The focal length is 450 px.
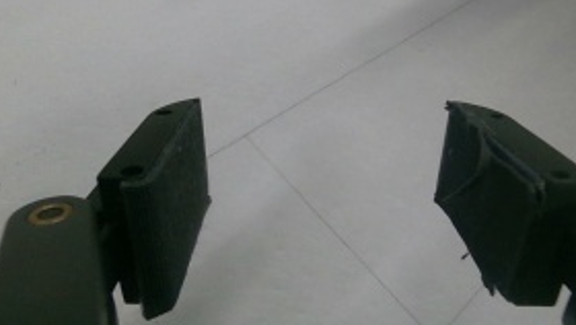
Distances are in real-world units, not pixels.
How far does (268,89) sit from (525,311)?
12.1 cm

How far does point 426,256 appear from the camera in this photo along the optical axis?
0.149 m

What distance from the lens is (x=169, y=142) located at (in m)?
0.090

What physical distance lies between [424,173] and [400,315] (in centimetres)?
5.5

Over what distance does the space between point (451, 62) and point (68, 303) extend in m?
0.185

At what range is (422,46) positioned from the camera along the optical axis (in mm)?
203

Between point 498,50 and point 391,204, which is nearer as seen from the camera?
point 391,204

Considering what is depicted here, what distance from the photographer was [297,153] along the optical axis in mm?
163

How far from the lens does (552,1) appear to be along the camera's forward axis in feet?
0.784

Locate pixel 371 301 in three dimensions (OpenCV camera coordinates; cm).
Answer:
(2.6, 4.3, 13.8)

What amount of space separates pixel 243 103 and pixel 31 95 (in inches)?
2.91

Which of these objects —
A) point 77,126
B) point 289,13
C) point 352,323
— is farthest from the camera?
point 289,13

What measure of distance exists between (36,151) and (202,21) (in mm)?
85

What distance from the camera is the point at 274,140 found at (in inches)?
6.46

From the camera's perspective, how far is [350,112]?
0.177m

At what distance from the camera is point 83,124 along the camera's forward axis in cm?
15.5

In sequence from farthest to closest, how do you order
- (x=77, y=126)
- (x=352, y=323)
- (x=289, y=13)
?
(x=289, y=13) → (x=77, y=126) → (x=352, y=323)

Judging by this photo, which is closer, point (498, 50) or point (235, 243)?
point (235, 243)

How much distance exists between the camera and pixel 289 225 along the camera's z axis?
14.7cm

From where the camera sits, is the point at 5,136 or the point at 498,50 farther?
the point at 498,50

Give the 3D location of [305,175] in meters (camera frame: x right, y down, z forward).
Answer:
(0.006, 0.005, 0.158)

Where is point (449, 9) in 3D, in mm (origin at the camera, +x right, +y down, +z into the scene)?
(79, -75, 220)

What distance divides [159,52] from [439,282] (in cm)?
13.4
